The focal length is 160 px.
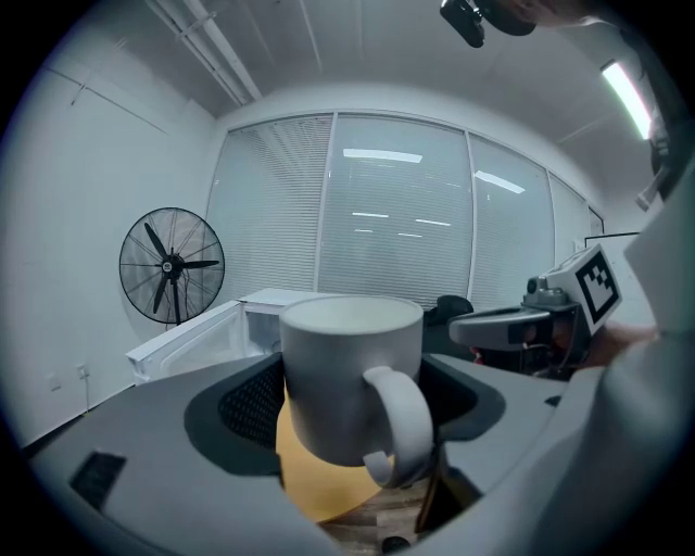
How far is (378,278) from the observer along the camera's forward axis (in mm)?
1073

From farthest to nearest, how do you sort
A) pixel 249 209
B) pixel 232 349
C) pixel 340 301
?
pixel 249 209
pixel 232 349
pixel 340 301

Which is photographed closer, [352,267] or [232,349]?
[232,349]

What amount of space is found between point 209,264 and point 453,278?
1.711m

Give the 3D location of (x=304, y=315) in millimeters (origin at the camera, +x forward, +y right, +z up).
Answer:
(95, -27, -23)

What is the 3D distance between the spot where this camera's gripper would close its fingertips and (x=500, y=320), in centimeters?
13.0

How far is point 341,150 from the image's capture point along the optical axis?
1.026 m

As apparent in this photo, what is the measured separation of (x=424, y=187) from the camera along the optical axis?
101.1 cm

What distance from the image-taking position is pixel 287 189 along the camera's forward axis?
1072 mm

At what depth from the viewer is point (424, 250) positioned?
3.419 ft

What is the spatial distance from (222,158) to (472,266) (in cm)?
229.7

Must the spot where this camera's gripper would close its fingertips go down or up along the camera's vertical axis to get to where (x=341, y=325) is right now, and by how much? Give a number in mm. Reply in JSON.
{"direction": "up", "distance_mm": 29}

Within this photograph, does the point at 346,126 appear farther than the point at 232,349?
Yes

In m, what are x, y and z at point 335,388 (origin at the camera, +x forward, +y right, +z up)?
(0.071, -0.007, -0.054)

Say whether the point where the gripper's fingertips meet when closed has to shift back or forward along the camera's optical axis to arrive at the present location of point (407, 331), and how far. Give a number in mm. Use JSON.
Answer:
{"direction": "back", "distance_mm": 28}

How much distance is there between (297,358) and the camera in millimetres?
82

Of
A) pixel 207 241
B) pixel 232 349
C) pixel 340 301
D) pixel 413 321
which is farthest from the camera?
pixel 207 241

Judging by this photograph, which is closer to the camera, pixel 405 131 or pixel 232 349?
pixel 232 349

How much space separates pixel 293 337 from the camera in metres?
0.083

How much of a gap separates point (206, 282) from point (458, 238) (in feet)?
6.092

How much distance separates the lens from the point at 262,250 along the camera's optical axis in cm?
110.8

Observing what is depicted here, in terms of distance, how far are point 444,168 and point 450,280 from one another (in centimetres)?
83.5

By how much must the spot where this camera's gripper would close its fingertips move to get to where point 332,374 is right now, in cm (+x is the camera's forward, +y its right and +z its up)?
(-3.8, -1.6, 0.7)

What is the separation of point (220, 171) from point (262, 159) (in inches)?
17.38

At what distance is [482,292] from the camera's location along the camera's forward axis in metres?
1.027

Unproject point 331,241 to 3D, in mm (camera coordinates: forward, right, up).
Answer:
(1077, -120, 239)

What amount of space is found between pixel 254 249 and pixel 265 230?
0.161 m
